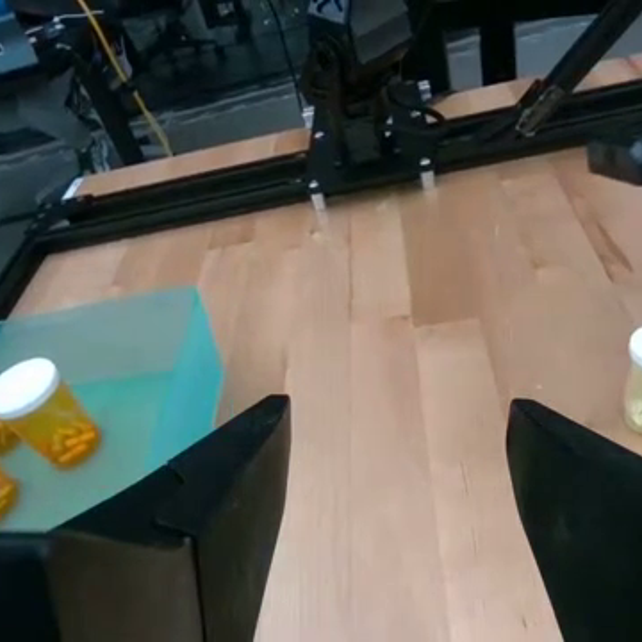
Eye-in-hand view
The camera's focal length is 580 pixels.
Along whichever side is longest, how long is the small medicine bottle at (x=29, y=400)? about 3.0 inches
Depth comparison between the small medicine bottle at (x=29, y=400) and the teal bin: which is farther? the teal bin
